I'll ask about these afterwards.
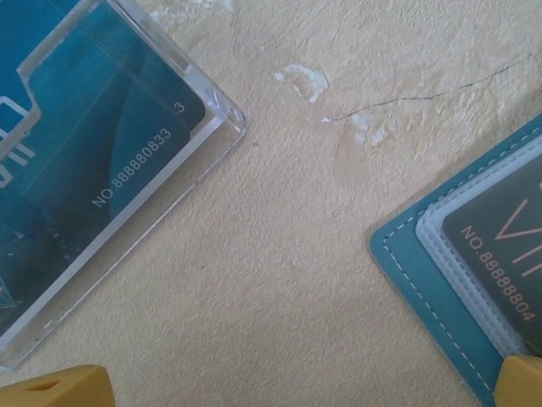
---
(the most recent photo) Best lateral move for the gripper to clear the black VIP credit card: left.
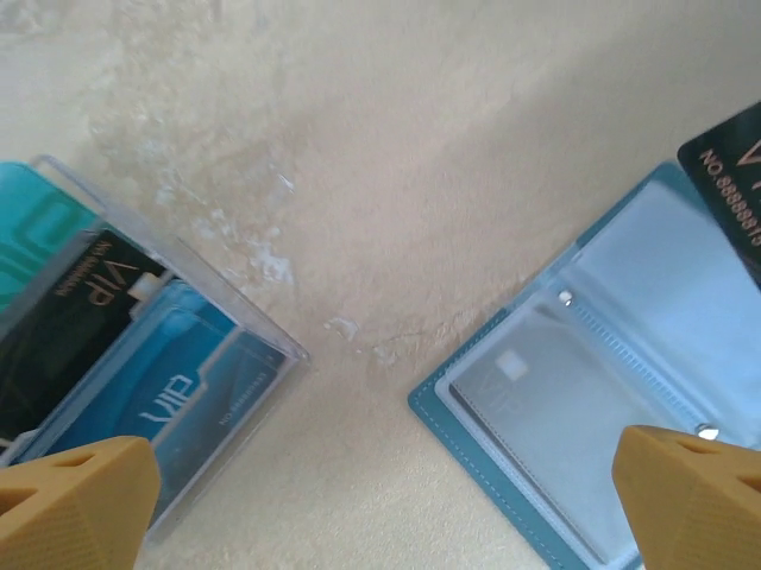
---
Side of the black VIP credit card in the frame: left.
